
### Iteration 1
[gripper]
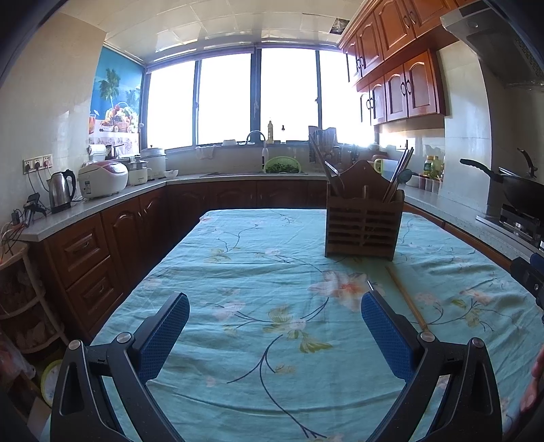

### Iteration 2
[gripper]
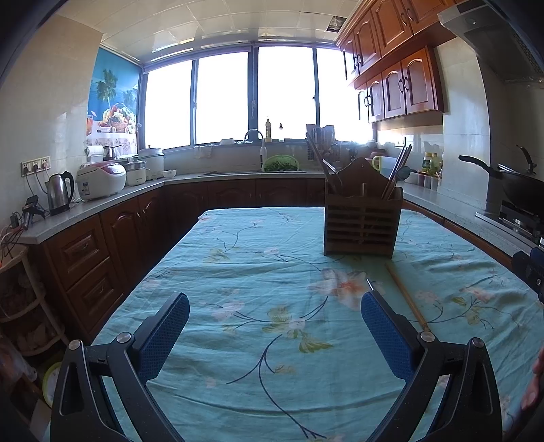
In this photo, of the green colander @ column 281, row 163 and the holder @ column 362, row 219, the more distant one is the green colander.
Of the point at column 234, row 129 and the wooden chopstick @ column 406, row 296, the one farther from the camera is the point at column 234, row 129.
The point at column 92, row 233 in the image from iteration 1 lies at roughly 76 cm from the camera.
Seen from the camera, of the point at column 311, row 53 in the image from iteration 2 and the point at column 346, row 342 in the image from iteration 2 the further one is the point at column 311, row 53 in the image from iteration 2.
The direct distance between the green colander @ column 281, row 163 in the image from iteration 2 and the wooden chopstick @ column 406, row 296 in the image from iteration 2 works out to 165 cm.
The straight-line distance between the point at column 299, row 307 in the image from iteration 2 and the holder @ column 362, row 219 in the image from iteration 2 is 21 cm.
